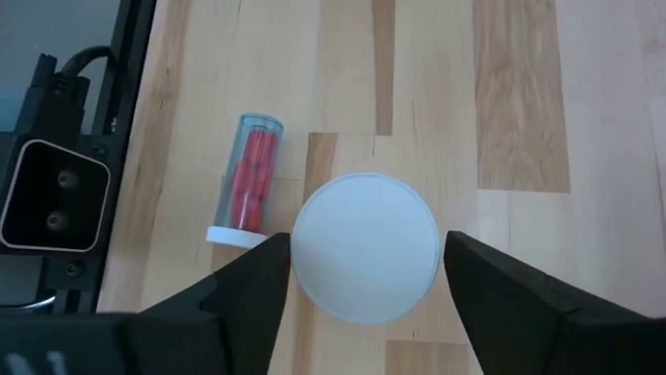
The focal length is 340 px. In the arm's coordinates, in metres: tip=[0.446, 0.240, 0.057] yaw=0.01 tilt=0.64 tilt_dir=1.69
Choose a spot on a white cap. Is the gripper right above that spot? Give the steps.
White cap: pixel (363, 248)
Where the gripper would land: (369, 246)
Offset right in the picture: about -0.002 m
Offset up in the picture: about -0.001 m
Picture right, in the arm's axes = (cos(yaw), sin(yaw)) = (cos(0.01), sin(0.01)) = (1.000, 0.010)
Picture up, in the arm's axes = (-sin(yaw), cos(yaw)) = (-0.010, 1.000)
Move = offset right * picture right + offset up * picture up = -0.002 * (1.000, 0.010) + (-0.001) * (-0.010, 1.000) = (-0.002, -0.001) m
Goal = tip + move = (0.446, 0.240) + (-0.002, -0.001) = (0.444, 0.239) m
Length of the move = sqrt((-0.002)^2 + (-0.001)^2) = 0.002 m
Lined up (within 0.02 m)? 0.002 < 0.02, so yes
